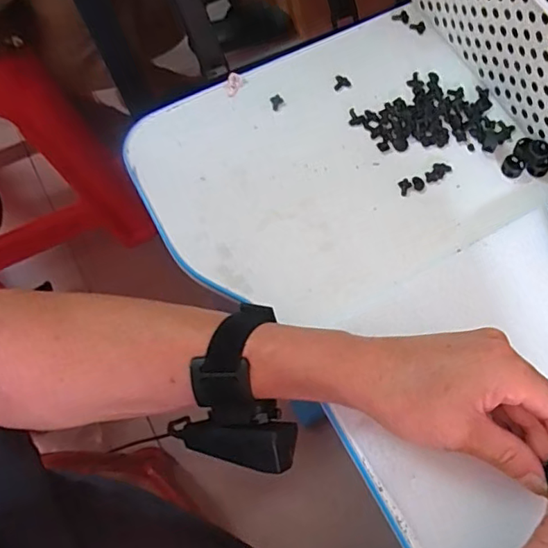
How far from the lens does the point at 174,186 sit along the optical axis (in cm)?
44.8

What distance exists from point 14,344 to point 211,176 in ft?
0.629

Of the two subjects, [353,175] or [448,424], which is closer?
[448,424]

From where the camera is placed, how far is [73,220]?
1074 millimetres

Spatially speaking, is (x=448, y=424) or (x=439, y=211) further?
(x=439, y=211)

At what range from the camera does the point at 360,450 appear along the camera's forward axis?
338mm

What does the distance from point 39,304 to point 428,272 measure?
0.833 feet

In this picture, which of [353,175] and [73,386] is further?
[353,175]

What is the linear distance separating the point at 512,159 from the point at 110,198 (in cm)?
79.4

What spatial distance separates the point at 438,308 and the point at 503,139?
16.3cm

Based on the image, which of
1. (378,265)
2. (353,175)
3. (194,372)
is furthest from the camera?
(353,175)

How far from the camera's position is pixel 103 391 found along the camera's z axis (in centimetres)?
33.4

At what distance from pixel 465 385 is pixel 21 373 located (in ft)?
0.816

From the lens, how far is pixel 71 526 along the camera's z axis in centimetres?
40.9

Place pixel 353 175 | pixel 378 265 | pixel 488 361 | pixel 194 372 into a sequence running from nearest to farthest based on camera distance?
pixel 488 361
pixel 194 372
pixel 378 265
pixel 353 175

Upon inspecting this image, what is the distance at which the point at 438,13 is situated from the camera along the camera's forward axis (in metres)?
0.465

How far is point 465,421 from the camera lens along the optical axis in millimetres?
280

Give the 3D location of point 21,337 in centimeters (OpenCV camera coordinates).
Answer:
(-14.0, 3.9, 33.0)

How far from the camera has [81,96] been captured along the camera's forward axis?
3.289 feet

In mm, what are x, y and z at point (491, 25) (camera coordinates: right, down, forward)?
(168, -186, 403)

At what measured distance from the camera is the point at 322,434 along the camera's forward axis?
39.75 inches

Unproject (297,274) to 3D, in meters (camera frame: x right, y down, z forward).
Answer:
(0.021, 0.003, 0.398)

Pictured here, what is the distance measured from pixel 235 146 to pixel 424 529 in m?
0.317
